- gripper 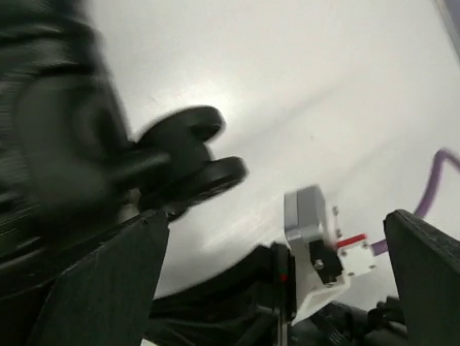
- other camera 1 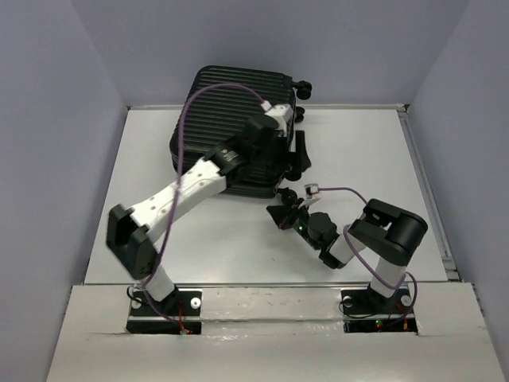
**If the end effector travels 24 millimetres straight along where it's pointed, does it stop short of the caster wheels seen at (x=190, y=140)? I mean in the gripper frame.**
yes

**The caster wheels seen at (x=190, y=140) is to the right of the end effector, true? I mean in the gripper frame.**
no

